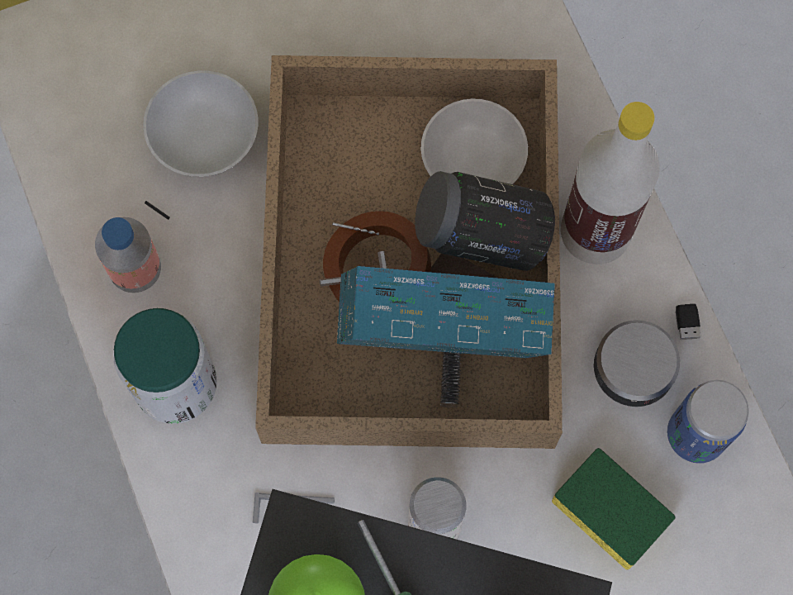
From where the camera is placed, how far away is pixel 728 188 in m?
2.39

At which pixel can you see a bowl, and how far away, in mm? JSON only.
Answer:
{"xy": [201, 123], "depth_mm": 1720}

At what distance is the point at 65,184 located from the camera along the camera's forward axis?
170.3cm

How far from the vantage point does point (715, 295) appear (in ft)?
7.68

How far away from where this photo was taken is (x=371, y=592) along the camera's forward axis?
50.82 inches

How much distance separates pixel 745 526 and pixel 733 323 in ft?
2.53

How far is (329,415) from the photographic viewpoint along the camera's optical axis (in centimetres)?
162.6

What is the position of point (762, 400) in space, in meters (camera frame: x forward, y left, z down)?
(2.294, -0.529, 0.149)

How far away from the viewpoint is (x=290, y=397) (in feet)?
5.35

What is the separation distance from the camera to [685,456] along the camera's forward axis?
5.248 feet

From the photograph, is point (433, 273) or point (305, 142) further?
point (305, 142)

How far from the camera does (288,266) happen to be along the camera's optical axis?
1673 mm

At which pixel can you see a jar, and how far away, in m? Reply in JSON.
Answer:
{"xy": [708, 421], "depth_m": 1.510}

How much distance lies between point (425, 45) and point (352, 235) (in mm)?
259

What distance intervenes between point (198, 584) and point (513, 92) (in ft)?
2.03

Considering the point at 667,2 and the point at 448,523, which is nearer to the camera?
the point at 448,523

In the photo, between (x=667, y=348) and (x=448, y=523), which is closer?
(x=448, y=523)

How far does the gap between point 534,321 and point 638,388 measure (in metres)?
0.15

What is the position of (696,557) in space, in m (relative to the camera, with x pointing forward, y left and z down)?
(1.587, -0.301, 0.260)
